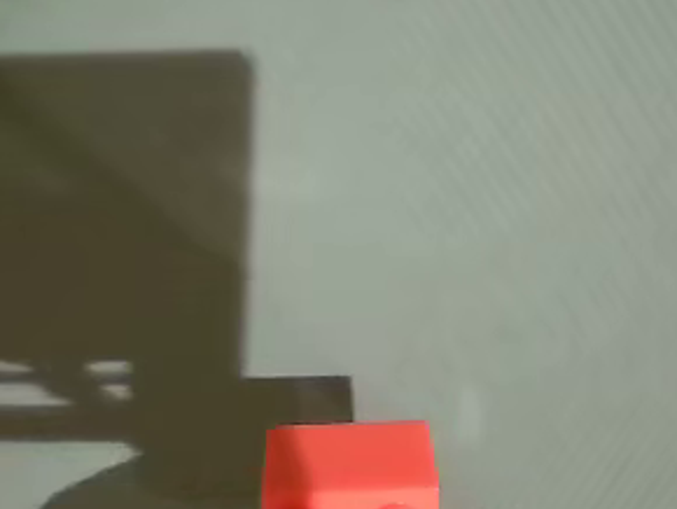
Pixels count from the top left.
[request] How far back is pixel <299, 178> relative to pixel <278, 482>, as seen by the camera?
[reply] Pixel <299, 178> sits deeper in the scene than pixel <278, 482>, by 2.3 cm.
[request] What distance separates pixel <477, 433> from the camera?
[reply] Pixel <477, 433> appears at a camera distance of 12.7 cm.
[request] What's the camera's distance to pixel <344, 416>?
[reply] Judging by eye, pixel <344, 416> is 12.9 cm from the camera.
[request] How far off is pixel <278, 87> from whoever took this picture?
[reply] Along the camera's viewing axis, pixel <278, 87> is 12.3 cm out.
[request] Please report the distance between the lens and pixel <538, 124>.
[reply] Pixel <538, 124> lies at roughly 12.0 cm from the camera.
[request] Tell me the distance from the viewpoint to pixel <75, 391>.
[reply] Measured from the camera, pixel <75, 391> is 13.2 cm away.
